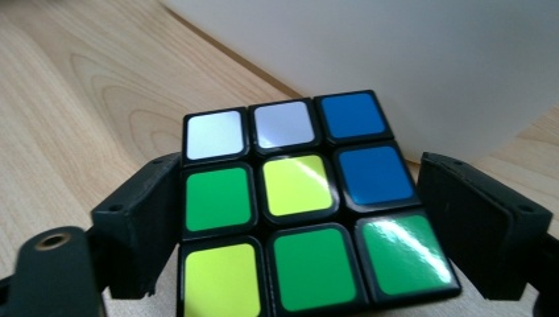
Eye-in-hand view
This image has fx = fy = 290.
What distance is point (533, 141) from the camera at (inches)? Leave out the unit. 5.5
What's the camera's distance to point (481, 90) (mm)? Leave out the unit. 89
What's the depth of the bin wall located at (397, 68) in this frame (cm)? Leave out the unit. 9.9
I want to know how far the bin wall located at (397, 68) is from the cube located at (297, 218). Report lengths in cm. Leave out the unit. 7.0
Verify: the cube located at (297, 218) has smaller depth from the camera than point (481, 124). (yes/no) yes
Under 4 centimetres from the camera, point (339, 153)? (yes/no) no
